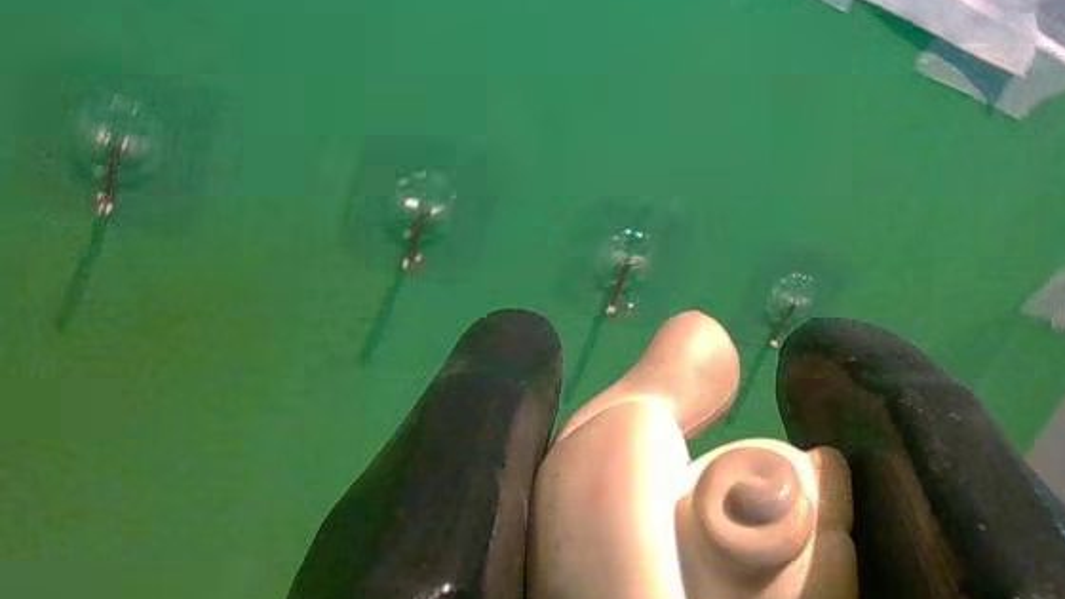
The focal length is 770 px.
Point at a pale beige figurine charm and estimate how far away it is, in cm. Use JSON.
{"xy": [674, 554], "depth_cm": 6.9}
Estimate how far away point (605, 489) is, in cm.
7.2
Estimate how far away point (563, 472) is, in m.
0.076
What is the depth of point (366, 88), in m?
0.271
